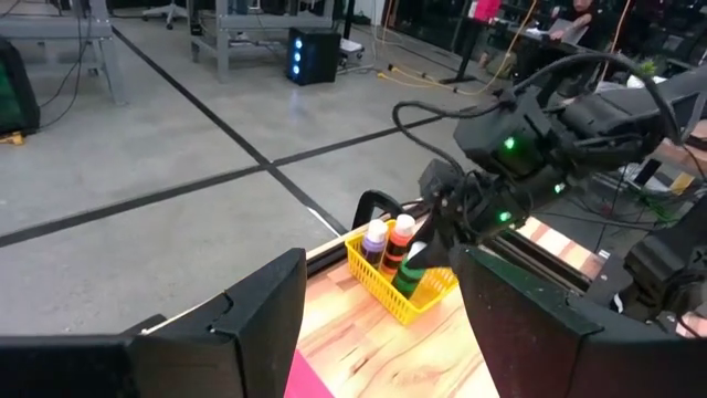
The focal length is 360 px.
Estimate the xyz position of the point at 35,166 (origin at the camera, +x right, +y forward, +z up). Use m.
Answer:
(-1.740, 1.923, 0.196)

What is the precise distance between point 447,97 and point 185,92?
277.1cm

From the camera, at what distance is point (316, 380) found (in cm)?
36.0

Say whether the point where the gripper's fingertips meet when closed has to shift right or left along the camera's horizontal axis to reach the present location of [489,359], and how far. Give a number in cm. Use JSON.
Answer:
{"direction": "right", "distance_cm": 2.3}

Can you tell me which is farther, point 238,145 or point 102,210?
point 238,145

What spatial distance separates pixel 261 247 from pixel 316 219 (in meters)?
0.36

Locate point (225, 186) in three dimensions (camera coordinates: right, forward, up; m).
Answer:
(-0.758, 2.086, 0.094)

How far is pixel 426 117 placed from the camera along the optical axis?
3.50 meters

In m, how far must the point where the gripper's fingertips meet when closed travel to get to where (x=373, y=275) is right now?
0.40

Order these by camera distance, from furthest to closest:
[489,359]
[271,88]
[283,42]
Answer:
[283,42] → [271,88] → [489,359]

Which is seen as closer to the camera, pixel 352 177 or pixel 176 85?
pixel 352 177

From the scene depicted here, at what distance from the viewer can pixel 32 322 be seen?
49.14 inches

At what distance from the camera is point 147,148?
2.25 meters

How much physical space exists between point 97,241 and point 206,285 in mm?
564

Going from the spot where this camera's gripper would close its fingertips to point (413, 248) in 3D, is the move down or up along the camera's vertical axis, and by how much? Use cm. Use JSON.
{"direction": "down", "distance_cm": 4.0}

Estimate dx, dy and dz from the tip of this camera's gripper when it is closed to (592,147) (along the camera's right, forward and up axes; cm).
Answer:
(20.4, 21.1, 6.9)

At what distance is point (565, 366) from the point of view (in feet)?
0.20

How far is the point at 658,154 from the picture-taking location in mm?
1462

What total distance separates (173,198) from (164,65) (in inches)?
84.54

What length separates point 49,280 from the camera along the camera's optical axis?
1.39 m

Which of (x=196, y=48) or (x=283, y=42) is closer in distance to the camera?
(x=196, y=48)

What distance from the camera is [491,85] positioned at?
4771mm

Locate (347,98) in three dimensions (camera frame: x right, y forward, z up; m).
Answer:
(-0.083, 3.551, 1.026)

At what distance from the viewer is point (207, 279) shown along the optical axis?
1.53 m

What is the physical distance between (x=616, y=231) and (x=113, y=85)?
137.73 inches

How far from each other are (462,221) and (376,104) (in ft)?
10.96

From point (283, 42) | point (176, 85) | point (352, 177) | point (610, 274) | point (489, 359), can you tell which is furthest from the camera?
point (283, 42)
